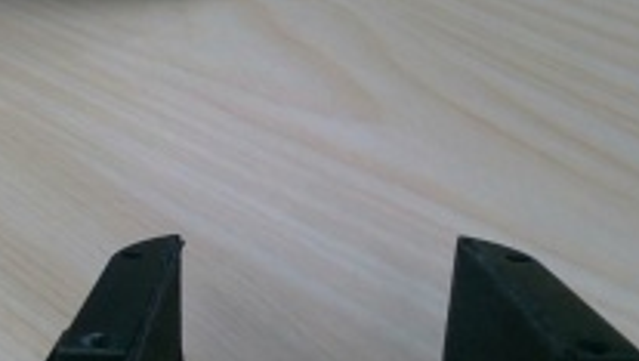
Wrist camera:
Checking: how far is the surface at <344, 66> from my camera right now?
Roughly 17.7 cm.
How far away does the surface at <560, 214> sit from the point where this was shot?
Roughly 15.2 cm.
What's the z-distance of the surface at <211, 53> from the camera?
Roughly 17.8 cm.
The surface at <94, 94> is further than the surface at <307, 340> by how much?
Roughly 3.7 cm.
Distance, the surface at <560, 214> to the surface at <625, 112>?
Roughly 3.6 cm.
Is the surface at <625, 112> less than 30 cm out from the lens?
Yes.
